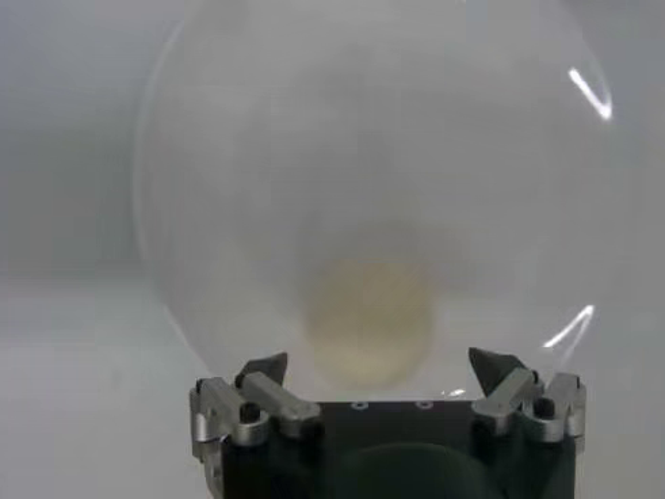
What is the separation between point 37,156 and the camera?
9.98 inches

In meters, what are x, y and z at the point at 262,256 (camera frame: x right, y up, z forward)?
(-0.042, -0.005, 0.275)

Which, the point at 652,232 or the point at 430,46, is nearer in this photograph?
the point at 430,46

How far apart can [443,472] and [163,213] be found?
19.7cm

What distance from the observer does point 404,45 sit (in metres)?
0.282

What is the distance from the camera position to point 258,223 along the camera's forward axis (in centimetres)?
27.2

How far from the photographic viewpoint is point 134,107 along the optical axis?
262 mm

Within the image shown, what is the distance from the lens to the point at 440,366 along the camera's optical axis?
1.001 feet

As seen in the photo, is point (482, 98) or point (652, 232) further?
point (652, 232)

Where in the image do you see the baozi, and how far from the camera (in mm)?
(369, 317), 293 mm

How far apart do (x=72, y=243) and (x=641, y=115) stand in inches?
15.83

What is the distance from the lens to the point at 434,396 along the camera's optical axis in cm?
30.6

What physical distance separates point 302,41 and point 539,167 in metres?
0.181

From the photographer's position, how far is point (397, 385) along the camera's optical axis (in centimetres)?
30.0

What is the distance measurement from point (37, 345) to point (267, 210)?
0.149 m

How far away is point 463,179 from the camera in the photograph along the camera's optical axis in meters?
0.299

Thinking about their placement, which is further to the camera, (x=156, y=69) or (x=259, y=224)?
(x=259, y=224)

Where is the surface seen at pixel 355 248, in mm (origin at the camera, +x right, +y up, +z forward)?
(15, 0, 288)
